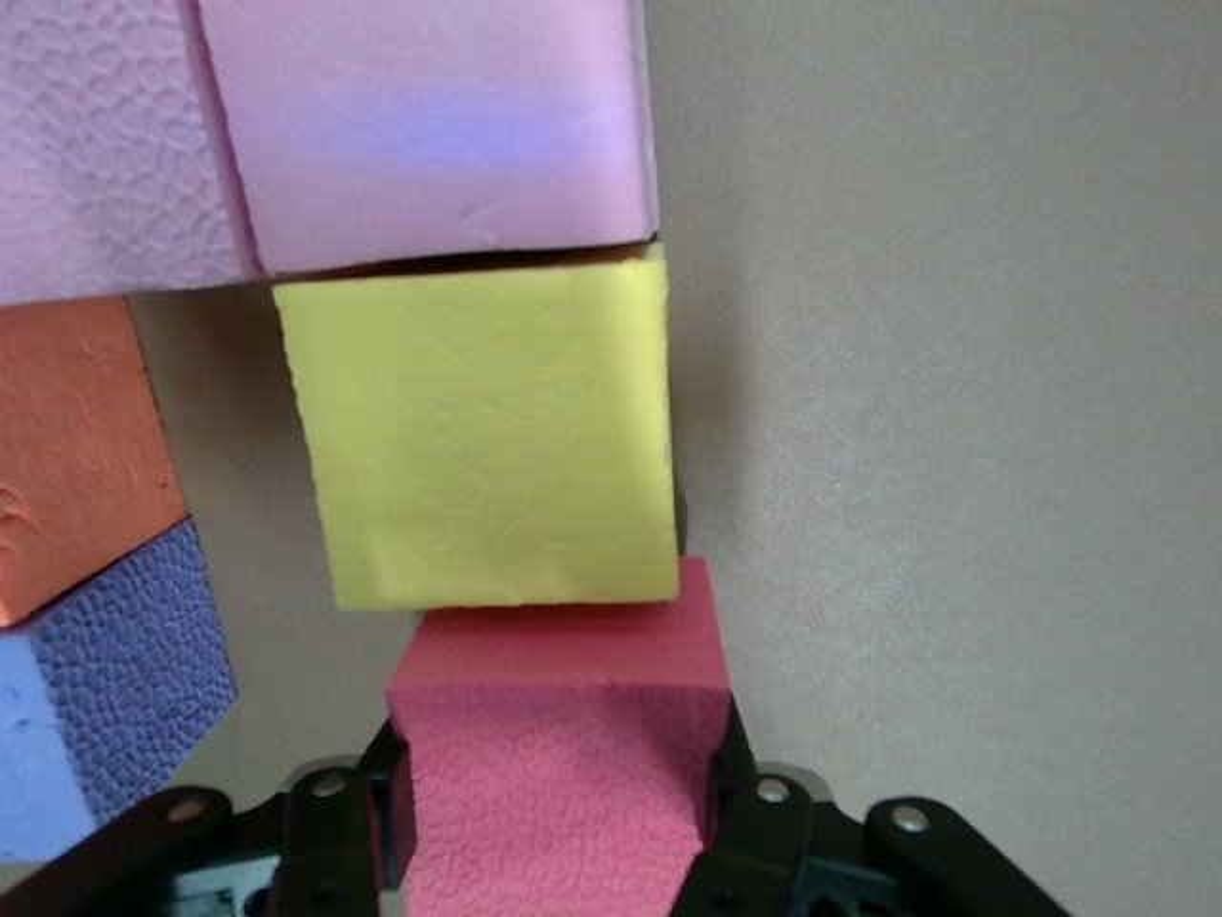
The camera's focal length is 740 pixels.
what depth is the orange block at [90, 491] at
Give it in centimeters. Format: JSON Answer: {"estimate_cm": 16.8}
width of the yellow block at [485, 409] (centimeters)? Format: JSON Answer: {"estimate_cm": 6.1}
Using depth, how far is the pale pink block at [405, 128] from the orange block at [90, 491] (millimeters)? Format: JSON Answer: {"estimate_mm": 122}
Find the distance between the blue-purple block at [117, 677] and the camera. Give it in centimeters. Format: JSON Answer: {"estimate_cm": 17.1}
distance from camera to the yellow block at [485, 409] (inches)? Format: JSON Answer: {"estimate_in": 4.8}
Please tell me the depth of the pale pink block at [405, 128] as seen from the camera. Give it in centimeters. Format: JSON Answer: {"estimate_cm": 10.6}
